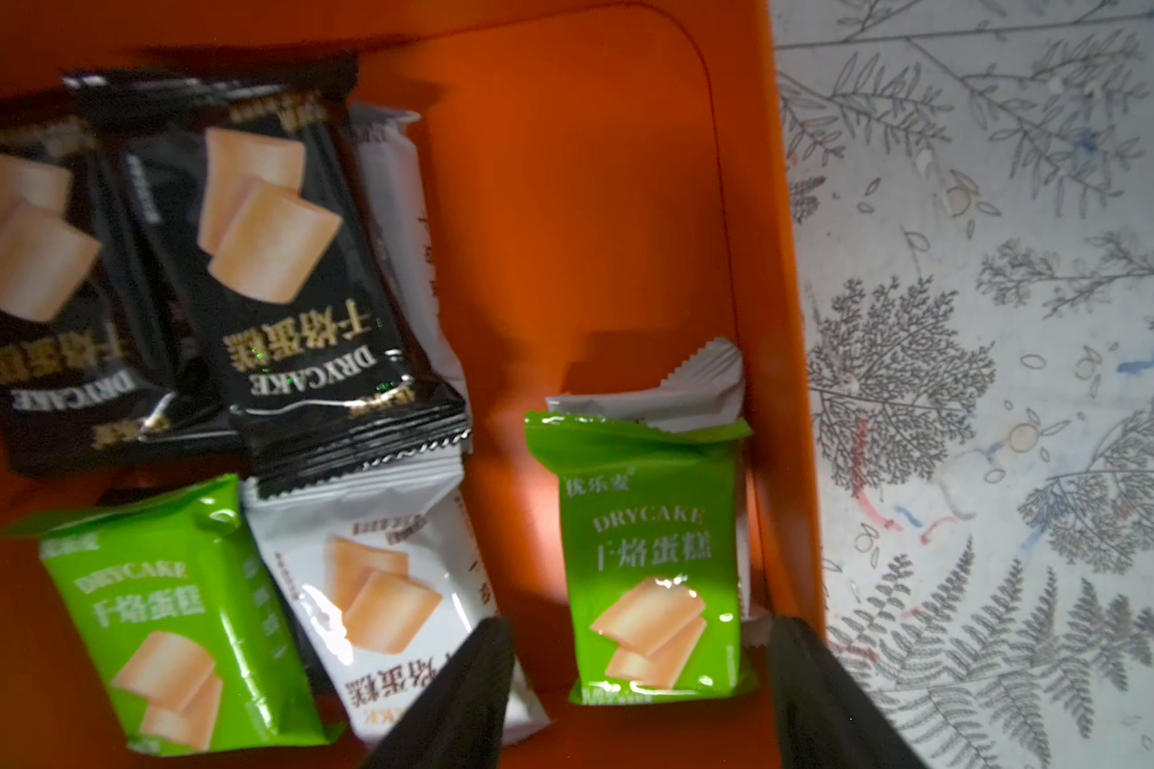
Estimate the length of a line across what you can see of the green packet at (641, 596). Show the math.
Actual span ≈ 7.1 cm
Opposite edges: (638, 425), (643, 703)
Span in pixels = √((643 - 638)² + (703 - 425)²) = 278 px
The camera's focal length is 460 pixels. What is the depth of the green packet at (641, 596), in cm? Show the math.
Depth = focal length · actual span / span in pixels = 460 · 7.1 / 278 = 11.7 cm
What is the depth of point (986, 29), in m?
0.122
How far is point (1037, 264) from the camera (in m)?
0.134
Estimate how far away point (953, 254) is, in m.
0.133
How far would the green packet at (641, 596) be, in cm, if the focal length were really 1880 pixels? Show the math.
Depth = focal length · actual span / span in pixels = 1880 · 7.1 / 278 = 48.0 cm
